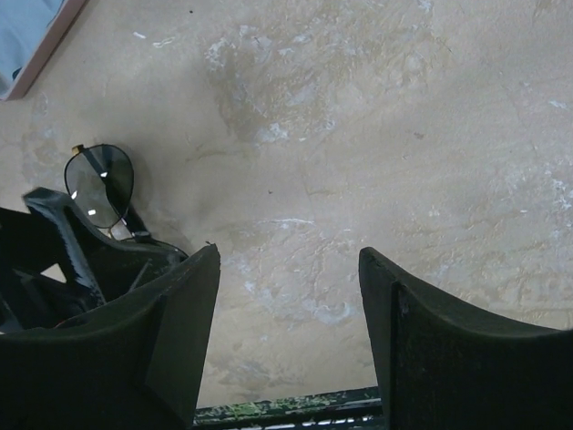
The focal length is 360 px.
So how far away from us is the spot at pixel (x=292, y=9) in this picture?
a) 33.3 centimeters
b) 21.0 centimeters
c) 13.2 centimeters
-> b) 21.0 centimeters
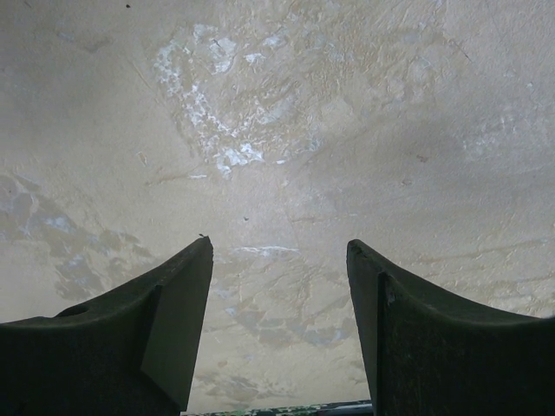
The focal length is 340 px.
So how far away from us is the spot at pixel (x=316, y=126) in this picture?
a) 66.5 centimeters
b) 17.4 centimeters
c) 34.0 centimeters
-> b) 17.4 centimeters
